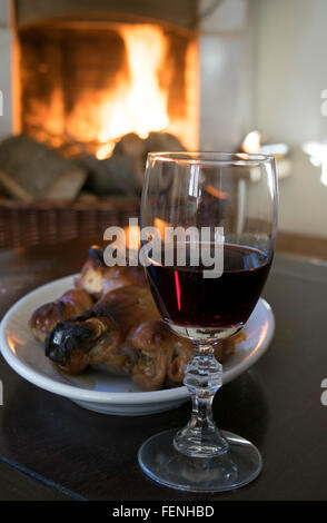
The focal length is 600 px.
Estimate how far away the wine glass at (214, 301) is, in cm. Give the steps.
Opposite edges: (208, 152), (206, 491)
Physical size ≈ 24.3 cm
Size in pixels = √((208 − 206)² + (491 − 152)²) = 339 px
Depth = focal length × physical size ÷ size in pixels = 600 × 24.3 ÷ 339 = 43.0 cm
